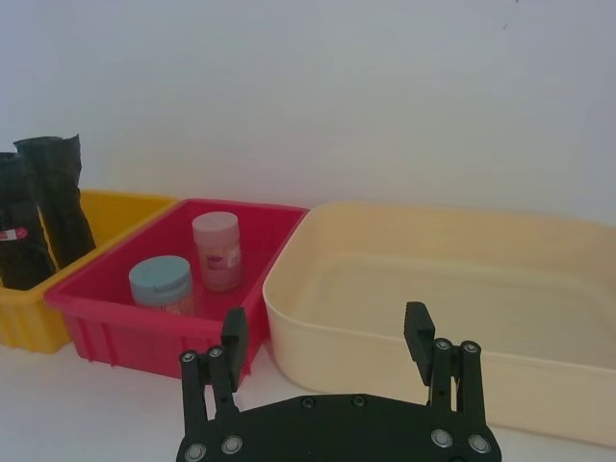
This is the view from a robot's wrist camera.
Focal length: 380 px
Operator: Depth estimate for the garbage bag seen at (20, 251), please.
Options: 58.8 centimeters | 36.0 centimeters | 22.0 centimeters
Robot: 36.0 centimeters
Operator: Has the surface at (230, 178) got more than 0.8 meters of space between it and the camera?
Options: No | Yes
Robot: No
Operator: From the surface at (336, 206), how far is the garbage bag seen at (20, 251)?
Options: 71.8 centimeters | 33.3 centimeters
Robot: 33.3 centimeters
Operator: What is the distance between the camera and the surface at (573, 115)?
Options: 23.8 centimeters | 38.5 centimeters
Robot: 38.5 centimeters
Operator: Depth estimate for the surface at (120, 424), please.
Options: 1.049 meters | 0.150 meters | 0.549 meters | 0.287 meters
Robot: 0.287 meters
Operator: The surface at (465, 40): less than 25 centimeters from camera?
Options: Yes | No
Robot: No
